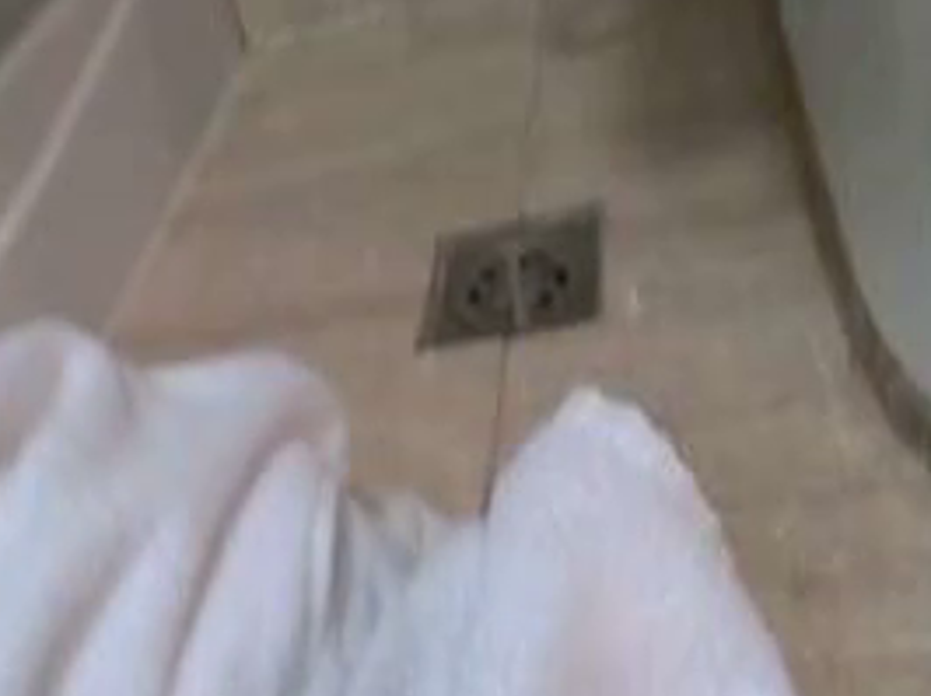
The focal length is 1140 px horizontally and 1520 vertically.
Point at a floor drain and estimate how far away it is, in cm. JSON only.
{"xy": [512, 278], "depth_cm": 65.6}
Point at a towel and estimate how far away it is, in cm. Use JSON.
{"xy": [22, 659], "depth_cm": 38.9}
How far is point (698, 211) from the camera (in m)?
0.640
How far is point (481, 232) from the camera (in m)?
0.696
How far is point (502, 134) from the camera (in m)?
0.770
